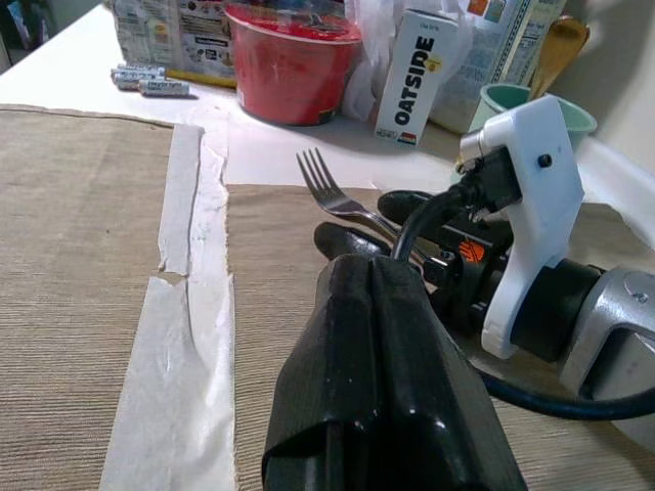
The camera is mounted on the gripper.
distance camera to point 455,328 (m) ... 0.23
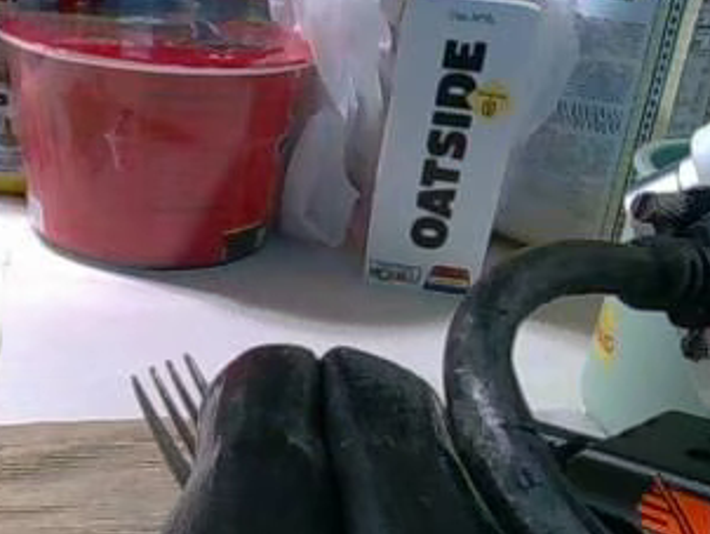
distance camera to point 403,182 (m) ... 0.37
